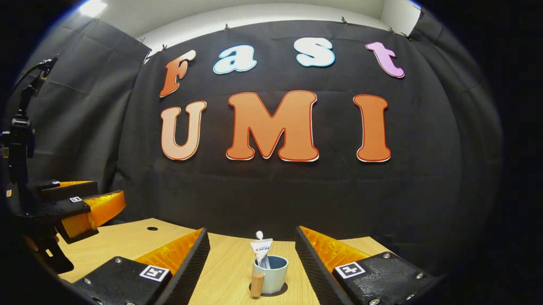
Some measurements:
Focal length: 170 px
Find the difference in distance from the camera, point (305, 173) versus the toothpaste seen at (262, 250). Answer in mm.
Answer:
336 millimeters
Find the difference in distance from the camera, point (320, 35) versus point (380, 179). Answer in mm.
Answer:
105 millimeters
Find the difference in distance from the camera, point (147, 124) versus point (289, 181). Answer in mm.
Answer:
180 millimeters
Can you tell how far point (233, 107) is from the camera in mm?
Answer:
691 millimeters
